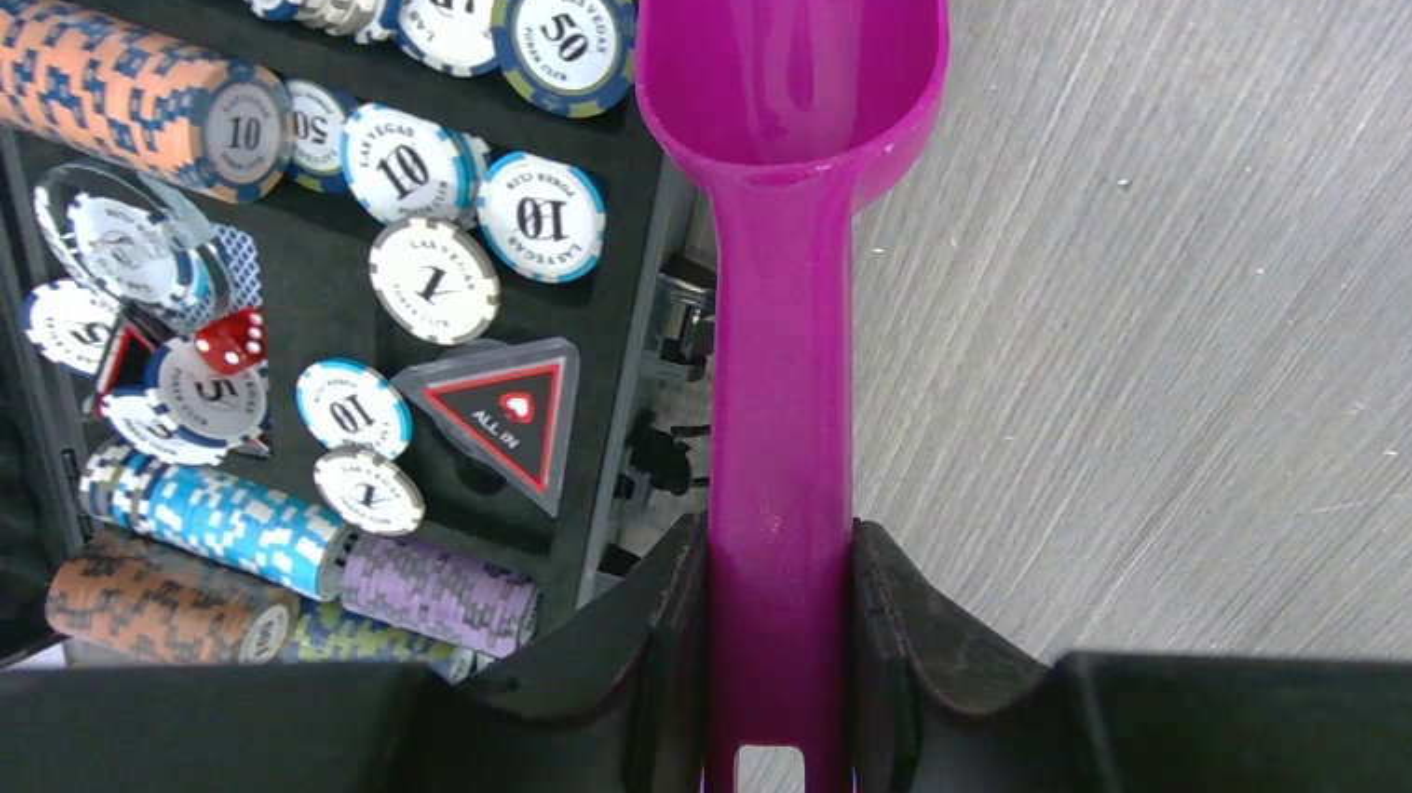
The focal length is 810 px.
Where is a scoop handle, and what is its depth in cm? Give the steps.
Location: (781, 525)
Edges: (708, 523), (852, 524)
Apparent size = √((852 - 708)² + (524 - 523)²) = 144 px
True size ≈ 2.2 cm
Distance = focal length · true size / apparent size = 810 · 2.2 / 144 = 12.4 cm
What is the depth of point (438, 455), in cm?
28.6
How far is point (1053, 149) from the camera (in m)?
0.25
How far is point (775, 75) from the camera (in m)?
0.16
